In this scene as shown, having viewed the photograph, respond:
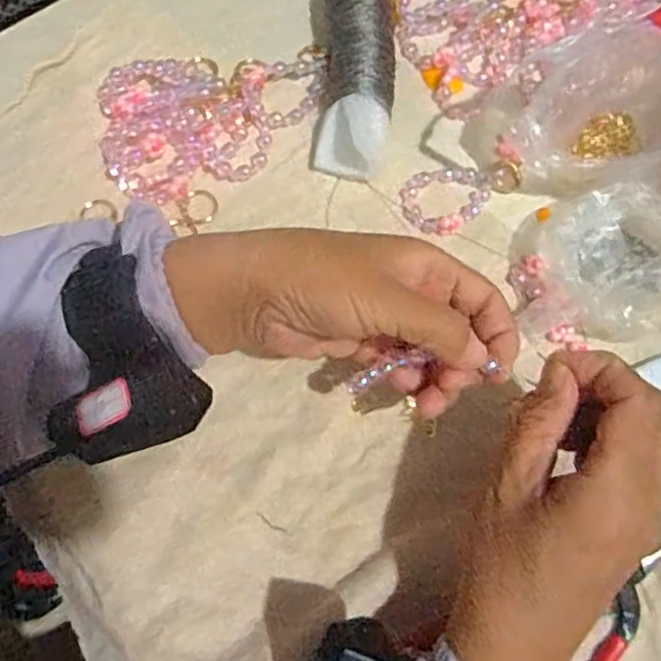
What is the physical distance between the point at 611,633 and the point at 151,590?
23.4 centimetres

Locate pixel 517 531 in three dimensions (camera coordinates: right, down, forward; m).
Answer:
(0.074, 0.079, 0.256)

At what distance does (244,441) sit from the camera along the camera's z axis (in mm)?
358

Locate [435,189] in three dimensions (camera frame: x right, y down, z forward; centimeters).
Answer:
(6.8, -9.1, 41.0)

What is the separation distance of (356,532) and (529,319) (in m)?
0.150

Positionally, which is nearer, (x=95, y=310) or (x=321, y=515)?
(x=95, y=310)

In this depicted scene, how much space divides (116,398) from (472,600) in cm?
17.1

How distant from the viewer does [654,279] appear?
33.6cm

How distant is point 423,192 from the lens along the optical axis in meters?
0.408

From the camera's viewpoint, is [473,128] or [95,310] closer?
[95,310]

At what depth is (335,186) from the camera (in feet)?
1.339

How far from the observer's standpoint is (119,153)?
0.401 meters

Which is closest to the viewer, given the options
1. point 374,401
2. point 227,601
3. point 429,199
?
point 227,601

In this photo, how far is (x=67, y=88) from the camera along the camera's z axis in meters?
0.421

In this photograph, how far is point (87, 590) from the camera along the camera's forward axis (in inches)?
13.35

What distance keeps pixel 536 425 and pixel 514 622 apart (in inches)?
3.10

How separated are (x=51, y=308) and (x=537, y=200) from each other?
297 millimetres

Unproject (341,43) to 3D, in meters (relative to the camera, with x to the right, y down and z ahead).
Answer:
(0.007, -0.189, 0.417)

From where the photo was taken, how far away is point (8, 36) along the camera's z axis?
437 mm

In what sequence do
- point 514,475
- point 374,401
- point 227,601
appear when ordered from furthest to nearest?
point 374,401 > point 227,601 > point 514,475

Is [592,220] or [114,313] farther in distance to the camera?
[592,220]

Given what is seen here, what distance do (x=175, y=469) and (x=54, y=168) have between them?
0.204 metres

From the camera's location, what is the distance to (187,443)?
357 millimetres
